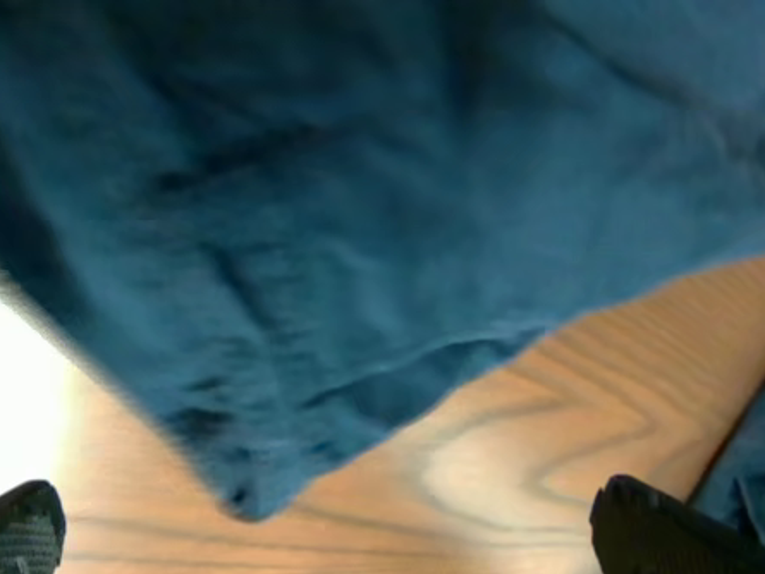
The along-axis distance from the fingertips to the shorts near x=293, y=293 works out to 69 mm.
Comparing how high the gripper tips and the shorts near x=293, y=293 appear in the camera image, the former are lower.
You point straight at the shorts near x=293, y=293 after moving 9 mm to the left and 9 mm up.
